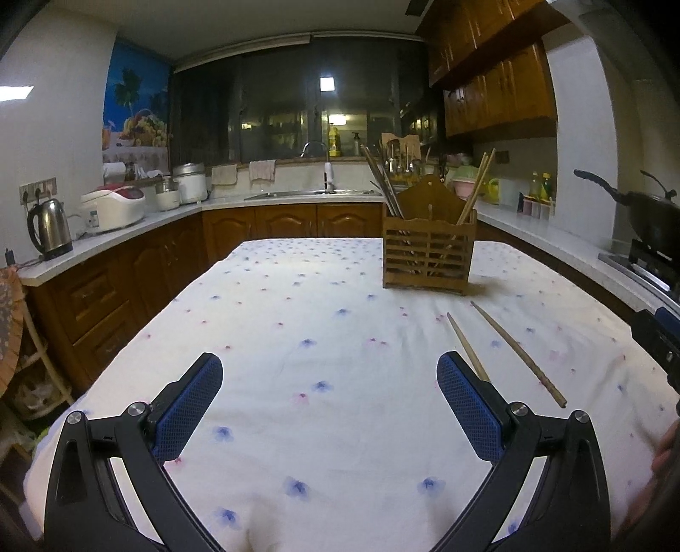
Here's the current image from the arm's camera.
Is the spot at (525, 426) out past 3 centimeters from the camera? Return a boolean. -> true
